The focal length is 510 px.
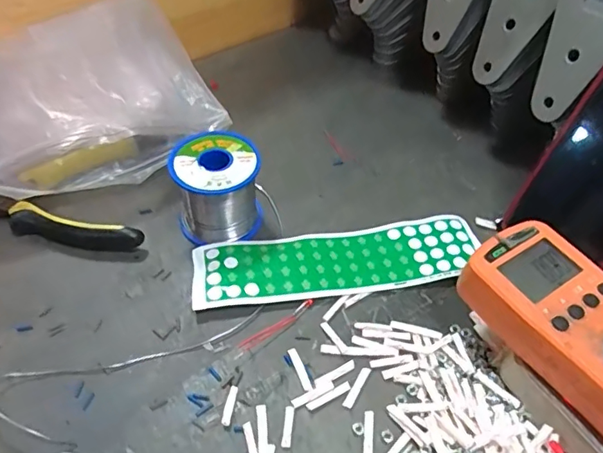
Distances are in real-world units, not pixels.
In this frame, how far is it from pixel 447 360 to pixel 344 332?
0.069 meters

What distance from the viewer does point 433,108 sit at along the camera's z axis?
52.4 centimetres

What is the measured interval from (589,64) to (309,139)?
239 mm

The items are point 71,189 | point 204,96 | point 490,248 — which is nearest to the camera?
point 490,248

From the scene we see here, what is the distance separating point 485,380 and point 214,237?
0.711 ft

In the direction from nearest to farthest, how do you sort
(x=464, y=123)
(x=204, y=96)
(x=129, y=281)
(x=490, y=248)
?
1. (x=490, y=248)
2. (x=129, y=281)
3. (x=204, y=96)
4. (x=464, y=123)

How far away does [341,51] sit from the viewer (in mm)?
591

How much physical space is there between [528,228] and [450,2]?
0.250 metres

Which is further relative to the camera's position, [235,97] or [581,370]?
[235,97]

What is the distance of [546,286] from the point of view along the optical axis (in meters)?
0.291

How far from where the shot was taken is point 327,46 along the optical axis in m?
0.597

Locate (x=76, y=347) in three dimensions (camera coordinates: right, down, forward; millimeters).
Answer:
(-149, 80, 338)

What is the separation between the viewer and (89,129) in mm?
384

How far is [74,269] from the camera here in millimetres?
379

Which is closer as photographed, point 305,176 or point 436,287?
point 436,287

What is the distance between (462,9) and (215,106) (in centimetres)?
23.9

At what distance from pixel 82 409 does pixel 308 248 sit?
188 mm

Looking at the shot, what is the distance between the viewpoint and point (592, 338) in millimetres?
269

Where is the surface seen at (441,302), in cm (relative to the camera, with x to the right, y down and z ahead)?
(10.0, 5.5, 36.6)

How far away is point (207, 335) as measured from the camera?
0.346 metres

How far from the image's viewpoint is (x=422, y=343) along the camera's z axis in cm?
33.9

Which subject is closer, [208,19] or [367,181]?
[367,181]

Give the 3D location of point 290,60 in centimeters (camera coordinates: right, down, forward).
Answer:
(-1.3, -19.3, 59.5)
